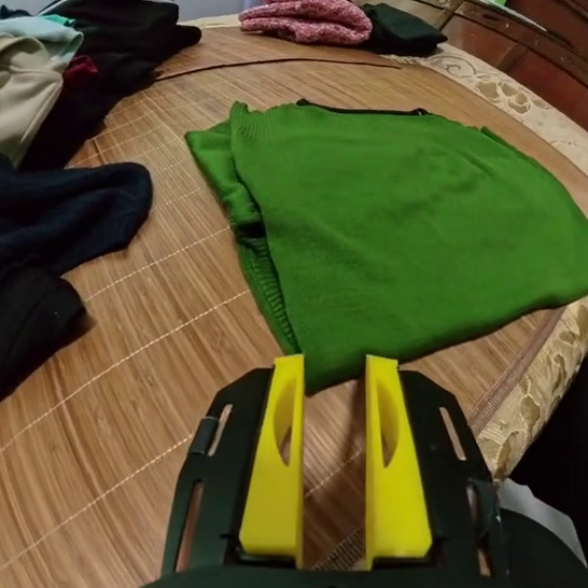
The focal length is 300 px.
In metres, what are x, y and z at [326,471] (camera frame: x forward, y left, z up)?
(0.148, -0.017, -0.097)

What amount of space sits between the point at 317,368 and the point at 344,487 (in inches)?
2.79

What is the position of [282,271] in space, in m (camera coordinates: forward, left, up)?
(0.212, 0.008, 0.016)

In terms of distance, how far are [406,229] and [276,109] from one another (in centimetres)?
27.4

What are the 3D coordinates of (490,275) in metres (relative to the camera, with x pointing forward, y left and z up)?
(0.241, -0.175, 0.025)

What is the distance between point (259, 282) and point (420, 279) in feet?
0.40

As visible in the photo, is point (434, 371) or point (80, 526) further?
point (434, 371)

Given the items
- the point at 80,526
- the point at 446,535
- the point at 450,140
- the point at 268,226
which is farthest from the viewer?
the point at 450,140

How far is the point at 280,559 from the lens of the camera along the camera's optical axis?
0.05 metres

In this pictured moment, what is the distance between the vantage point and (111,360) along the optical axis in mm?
180

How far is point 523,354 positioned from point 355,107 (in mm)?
453

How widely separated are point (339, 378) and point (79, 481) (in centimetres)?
17.4

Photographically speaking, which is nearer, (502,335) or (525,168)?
(502,335)

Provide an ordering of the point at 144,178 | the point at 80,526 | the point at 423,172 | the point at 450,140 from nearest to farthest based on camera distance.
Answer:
1. the point at 80,526
2. the point at 144,178
3. the point at 423,172
4. the point at 450,140

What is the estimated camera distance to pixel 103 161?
1.051 ft

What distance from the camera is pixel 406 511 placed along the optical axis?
55 millimetres

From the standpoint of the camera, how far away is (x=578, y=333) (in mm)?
238

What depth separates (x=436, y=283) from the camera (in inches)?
8.82

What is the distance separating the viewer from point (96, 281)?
0.713 feet

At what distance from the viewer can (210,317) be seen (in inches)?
8.06

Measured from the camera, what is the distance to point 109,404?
16.3 centimetres

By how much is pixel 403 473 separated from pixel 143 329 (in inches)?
7.36

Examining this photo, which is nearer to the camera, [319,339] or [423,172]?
[319,339]
